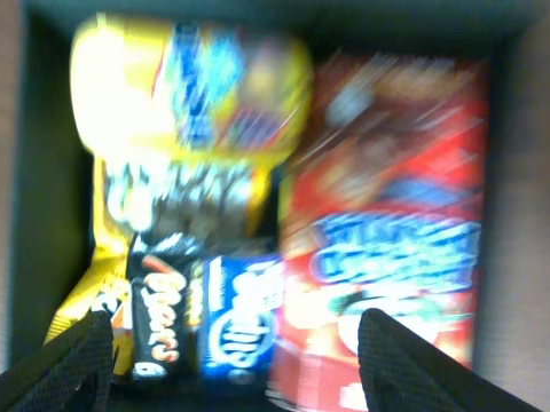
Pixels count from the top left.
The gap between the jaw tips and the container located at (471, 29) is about 0.144 m.
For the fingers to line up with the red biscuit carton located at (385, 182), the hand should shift 0.060 m right.
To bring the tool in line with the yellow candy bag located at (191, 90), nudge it left.
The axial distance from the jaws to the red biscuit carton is 0.063 m.
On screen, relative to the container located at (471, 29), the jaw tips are lower.
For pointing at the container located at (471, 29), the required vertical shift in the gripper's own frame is up.
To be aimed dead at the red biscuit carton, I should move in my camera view up.
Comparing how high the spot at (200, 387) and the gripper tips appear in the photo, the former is lower.
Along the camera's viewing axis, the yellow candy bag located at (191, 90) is 0.142 m out.
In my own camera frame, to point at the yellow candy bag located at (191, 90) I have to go up.
